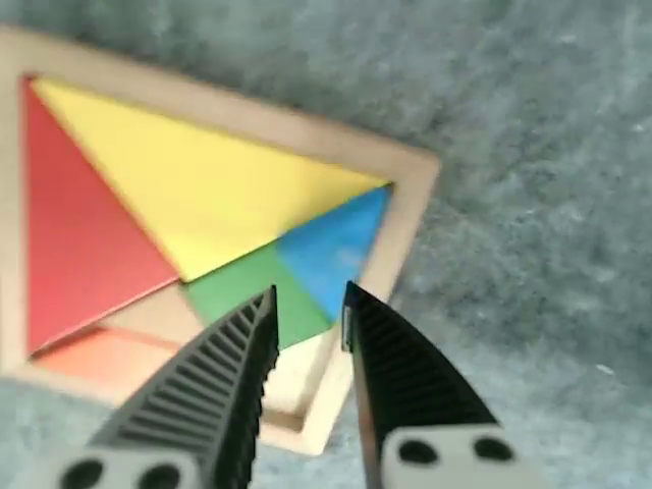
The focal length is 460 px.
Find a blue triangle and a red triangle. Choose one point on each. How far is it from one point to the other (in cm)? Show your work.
Blue triangle: at (324, 252), depth ≈ 14.2 cm
Red triangle: at (94, 262), depth ≈ 14.8 cm
Gap across the image ≈ 7.4 cm
Depth gap = 14.8 - 14.2 = 0.6 cm
Distance = sqrt(gap across the image^2 + depth gap^2) = sqrt(7.4^2 + 0.6^2) = 7.4 cm
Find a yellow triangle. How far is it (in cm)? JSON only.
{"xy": [214, 196], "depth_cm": 13.5}
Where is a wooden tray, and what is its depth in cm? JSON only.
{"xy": [307, 389], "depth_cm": 17.4}
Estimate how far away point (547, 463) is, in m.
0.19
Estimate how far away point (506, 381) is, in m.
0.17
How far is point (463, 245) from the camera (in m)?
0.15
